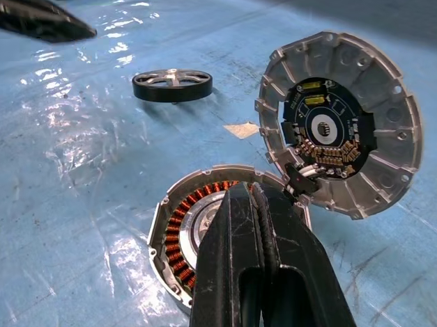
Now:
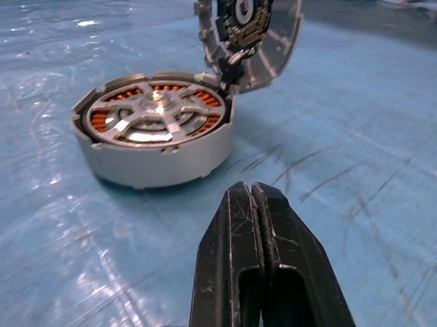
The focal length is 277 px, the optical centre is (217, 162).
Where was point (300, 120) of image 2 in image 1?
hidden
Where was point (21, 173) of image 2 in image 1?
[96, 284]
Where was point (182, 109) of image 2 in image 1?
hidden
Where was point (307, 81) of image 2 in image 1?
hidden
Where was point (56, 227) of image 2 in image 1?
out of view
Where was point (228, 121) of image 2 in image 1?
hidden
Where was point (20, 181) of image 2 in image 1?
[97, 294]
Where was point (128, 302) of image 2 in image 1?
out of view
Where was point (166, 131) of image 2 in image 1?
hidden
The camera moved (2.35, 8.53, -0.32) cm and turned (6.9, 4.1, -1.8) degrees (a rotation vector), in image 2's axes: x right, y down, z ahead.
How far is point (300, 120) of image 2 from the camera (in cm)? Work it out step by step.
In image 1: hidden, so can't triangulate
Depth: about 20.6 cm
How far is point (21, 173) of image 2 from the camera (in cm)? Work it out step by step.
In image 1: (96, 284)
Lens distortion: small
With the camera's turn undone = (96, 284) rotated by (-6.9, -4.1, 1.8) degrees = (58, 327)
Parallax in y = 327 - 173 = 154 px
Pixels from centre = 327 - 162 = 165 px
Depth = (focal length * move down - pixels from centre * move ahead) / parallax = (277 * 8.53 - 165 * (-0.32)) / 154 = (2362.81 - (-52.8)) / 154 = 2415.61 / 154 = 15.7 cm
